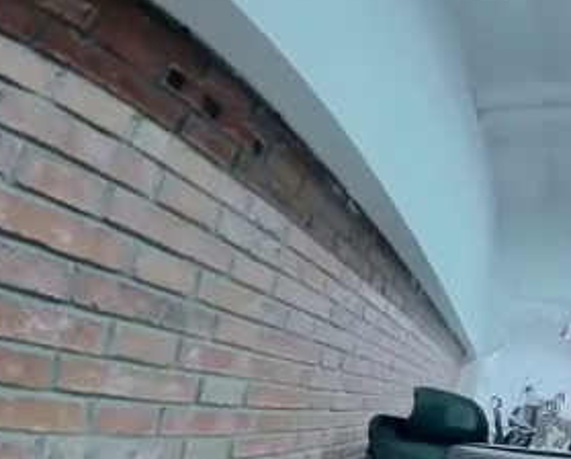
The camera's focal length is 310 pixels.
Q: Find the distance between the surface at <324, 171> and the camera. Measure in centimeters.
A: 79.6
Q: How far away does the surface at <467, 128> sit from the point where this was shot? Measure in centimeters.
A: 168.1
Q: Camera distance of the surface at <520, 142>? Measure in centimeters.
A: 233.8
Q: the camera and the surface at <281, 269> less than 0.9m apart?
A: Yep.
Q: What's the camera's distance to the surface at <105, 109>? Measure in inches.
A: 15.9
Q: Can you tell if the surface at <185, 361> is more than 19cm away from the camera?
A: Yep.
